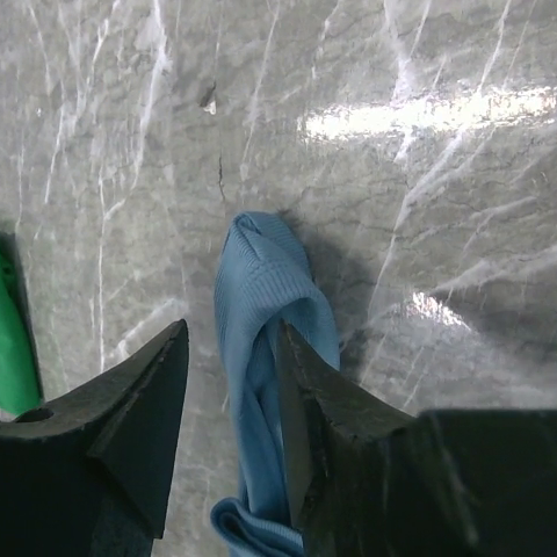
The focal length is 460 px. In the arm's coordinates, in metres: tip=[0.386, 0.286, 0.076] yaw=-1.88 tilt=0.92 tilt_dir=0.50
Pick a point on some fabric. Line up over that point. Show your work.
Fabric: at (265, 287)
Going straight down, the gripper lands at: (269, 317)
Gap right in the picture ≈ -0.003 m
Gap up in the picture ≈ 0.010 m
Picture right, in the arm's axes = (cos(yaw), sin(yaw)) = (cos(-1.88), sin(-1.88)) = (-0.304, -0.953)
Picture up, in the arm's axes = (-sin(yaw), cos(yaw)) = (0.953, -0.304)
Move = gap right × picture right + gap up × picture up = -0.003 × (-0.304, -0.953) + 0.010 × (0.953, -0.304) = (0.010, 0.000) m
Target = tip + move = (0.386, 0.286) + (0.010, 0.000) = (0.396, 0.286) m
Distance to move = √(0.010² + 0.000²) = 0.010 m
Lined up to begin with (within 0.02 m)? 0.010 < 0.02, so yes
